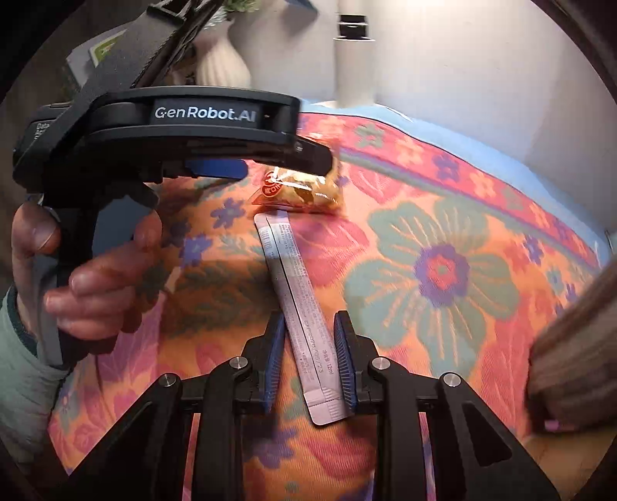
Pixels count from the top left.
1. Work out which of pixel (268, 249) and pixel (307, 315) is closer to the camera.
pixel (307, 315)
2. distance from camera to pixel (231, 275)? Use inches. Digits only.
5.8
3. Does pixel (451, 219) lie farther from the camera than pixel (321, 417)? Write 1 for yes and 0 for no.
1
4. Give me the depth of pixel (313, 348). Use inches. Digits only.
4.4
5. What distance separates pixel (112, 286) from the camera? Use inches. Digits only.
3.7
